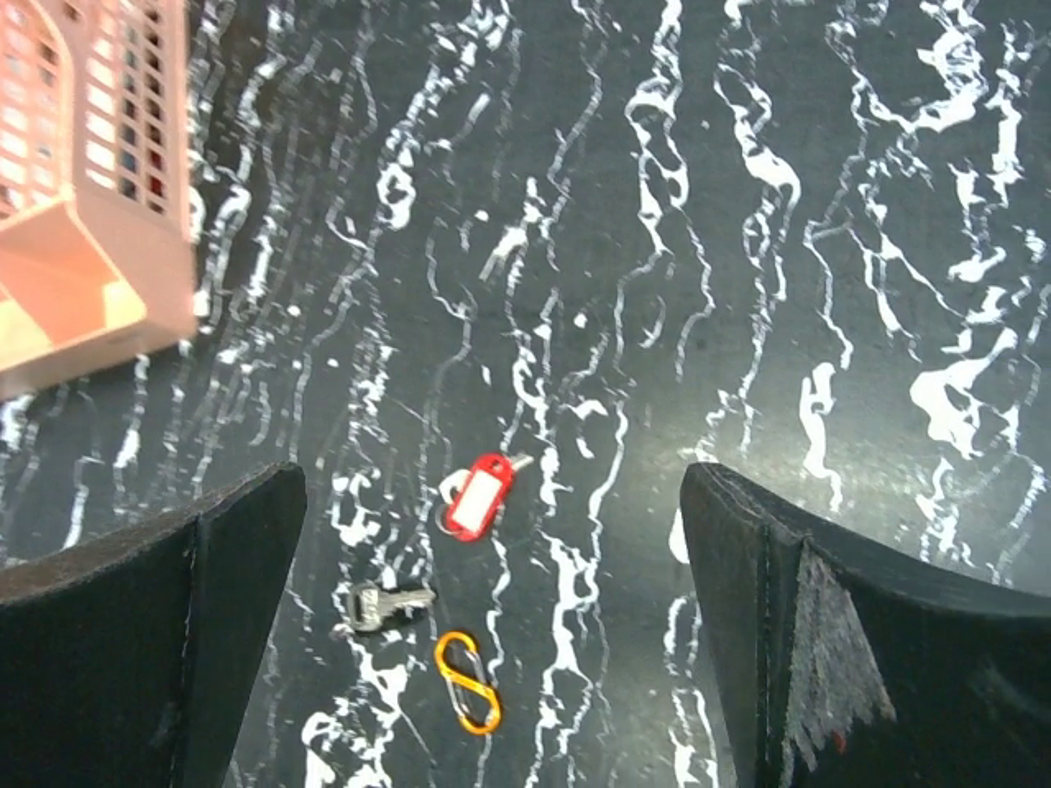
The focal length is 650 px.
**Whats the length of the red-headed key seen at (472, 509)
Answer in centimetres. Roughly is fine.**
5 cm.

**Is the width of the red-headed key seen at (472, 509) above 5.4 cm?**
No.

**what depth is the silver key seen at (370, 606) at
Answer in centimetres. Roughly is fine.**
35 cm.

